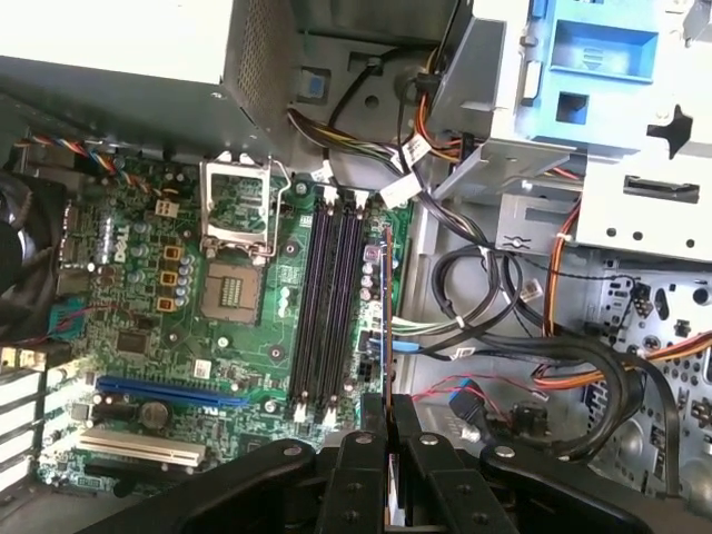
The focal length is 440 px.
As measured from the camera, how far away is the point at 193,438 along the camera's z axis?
31.7cm

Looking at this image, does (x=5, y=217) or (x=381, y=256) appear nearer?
(x=5, y=217)

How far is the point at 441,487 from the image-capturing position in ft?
0.290

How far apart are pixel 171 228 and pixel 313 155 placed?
4.49 inches

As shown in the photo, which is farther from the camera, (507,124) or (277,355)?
(277,355)

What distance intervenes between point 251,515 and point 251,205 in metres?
0.246

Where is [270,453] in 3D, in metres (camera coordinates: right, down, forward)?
(-0.021, 0.044, 0.105)

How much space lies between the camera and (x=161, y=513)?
3.21 inches

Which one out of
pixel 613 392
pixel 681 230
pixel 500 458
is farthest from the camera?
pixel 613 392

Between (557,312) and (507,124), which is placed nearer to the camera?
(507,124)

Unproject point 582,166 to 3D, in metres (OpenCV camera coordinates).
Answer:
(0.090, -0.042, 0.175)

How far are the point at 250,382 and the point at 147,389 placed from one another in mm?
72

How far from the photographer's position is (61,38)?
170 millimetres

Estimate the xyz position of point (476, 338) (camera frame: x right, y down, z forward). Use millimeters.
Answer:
(80, 45, 294)

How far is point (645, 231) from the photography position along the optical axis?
0.166 metres

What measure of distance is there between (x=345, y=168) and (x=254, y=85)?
0.116 metres

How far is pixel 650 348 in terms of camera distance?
265 mm

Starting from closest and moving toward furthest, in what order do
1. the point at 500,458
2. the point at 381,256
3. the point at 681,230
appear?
the point at 500,458 → the point at 681,230 → the point at 381,256

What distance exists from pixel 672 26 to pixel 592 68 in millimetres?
39

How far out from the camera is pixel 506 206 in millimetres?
268

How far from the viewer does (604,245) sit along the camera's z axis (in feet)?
0.546

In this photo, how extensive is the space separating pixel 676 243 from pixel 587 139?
5.4cm

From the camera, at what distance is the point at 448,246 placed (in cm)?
32.6
